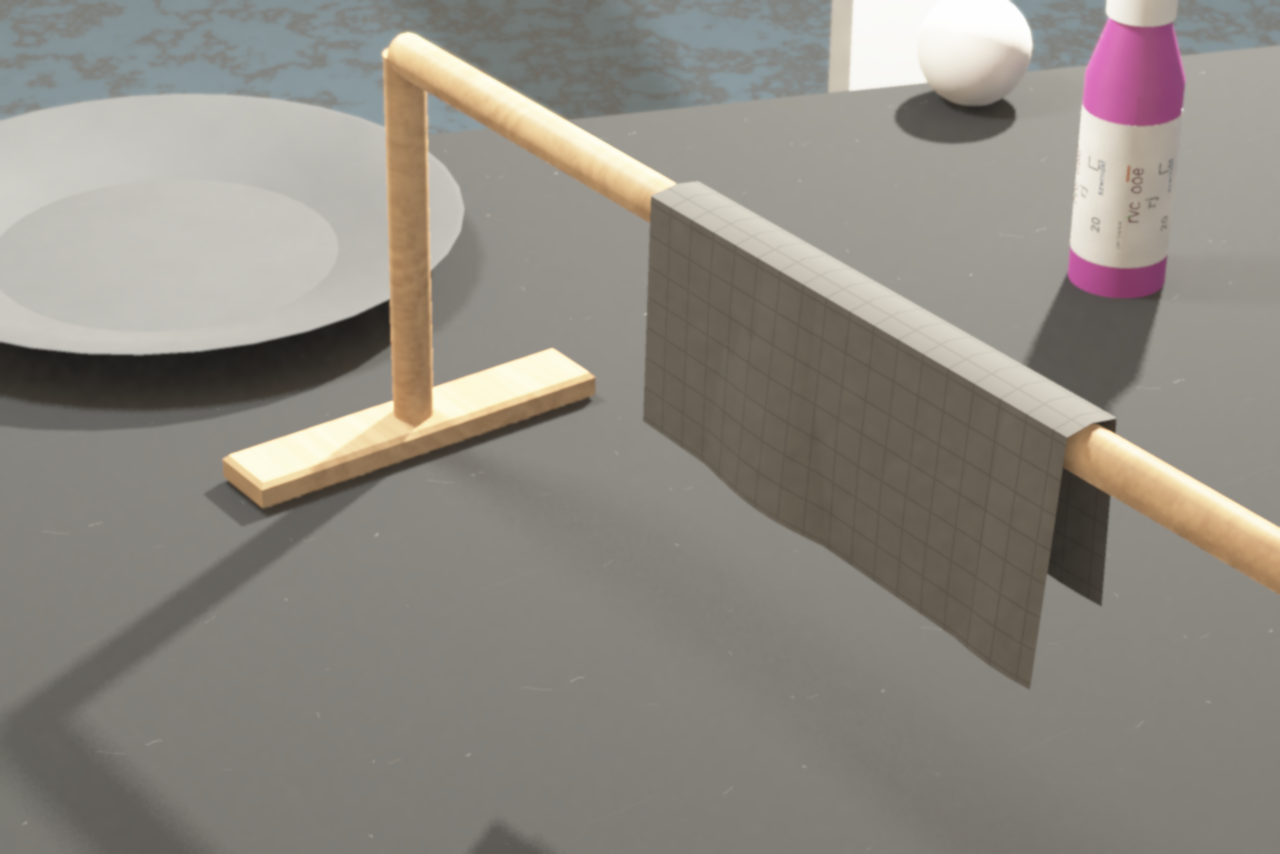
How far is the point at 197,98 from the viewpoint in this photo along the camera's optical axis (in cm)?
154.1

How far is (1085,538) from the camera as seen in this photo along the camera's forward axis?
0.987 meters

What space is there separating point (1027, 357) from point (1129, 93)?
0.122 m

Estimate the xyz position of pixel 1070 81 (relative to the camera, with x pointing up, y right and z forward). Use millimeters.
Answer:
(176, 219, 1631)

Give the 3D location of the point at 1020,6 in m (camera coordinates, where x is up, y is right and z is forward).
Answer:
(0.524, 0.474, 3.987)

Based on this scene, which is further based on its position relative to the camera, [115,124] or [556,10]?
[556,10]

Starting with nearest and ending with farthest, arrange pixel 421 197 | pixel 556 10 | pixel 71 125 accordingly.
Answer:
pixel 421 197
pixel 71 125
pixel 556 10

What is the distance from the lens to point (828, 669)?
3.791 ft

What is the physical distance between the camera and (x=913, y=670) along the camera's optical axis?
3.792ft

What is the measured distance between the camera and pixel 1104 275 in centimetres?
141.5

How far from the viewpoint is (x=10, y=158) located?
149.7cm

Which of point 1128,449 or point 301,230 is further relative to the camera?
point 301,230

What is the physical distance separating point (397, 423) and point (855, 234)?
0.284 meters

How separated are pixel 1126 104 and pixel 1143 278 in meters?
0.085

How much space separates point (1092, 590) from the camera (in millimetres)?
992

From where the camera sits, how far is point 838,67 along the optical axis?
9.163ft

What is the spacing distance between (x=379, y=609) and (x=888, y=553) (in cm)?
23.8
